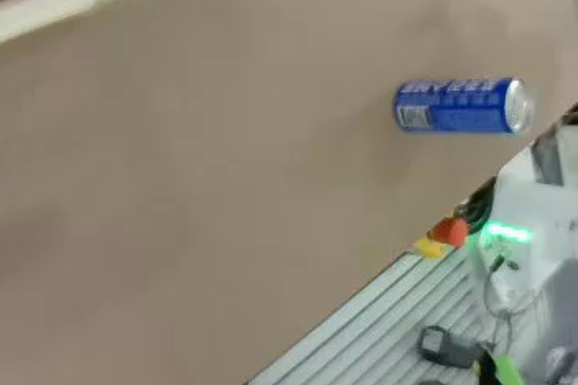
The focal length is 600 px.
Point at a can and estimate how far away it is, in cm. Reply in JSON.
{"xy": [496, 106], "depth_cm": 49.7}
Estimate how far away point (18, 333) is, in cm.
37.9
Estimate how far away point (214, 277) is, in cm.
47.4
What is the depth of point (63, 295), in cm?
39.7
